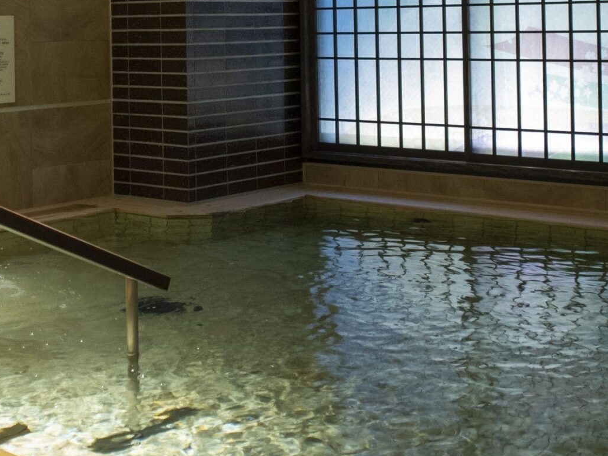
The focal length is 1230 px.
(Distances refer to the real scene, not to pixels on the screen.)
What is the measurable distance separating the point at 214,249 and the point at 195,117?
1644 millimetres

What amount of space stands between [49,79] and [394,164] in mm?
2477

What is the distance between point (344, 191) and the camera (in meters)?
8.75

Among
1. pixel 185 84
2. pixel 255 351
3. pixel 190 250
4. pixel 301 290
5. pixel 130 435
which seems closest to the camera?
pixel 130 435

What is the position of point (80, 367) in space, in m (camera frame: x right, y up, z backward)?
(-0.79, -0.49, -4.34)

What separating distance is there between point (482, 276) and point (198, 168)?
283cm

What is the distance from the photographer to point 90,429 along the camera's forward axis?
3.68m

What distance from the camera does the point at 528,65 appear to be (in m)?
8.28

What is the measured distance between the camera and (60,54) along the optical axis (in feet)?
26.5

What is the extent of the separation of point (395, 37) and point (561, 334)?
438cm

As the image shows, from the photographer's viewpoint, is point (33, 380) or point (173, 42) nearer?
point (33, 380)

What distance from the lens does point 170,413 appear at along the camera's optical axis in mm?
3839

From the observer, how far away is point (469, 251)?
6694 millimetres

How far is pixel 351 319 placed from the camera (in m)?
5.12

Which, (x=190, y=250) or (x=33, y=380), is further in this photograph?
(x=190, y=250)

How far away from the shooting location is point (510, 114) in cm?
839

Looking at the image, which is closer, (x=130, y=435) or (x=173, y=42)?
(x=130, y=435)

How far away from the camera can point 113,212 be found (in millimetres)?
7875

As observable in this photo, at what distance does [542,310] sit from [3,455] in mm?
2982

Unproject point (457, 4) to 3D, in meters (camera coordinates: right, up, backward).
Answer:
(1.05, 1.54, -8.55)

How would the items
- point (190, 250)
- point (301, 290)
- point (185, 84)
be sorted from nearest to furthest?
point (301, 290), point (190, 250), point (185, 84)

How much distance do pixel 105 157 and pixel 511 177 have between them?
9.06ft

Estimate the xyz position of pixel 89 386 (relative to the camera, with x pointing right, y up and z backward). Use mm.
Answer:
(-719, -531, -4112)
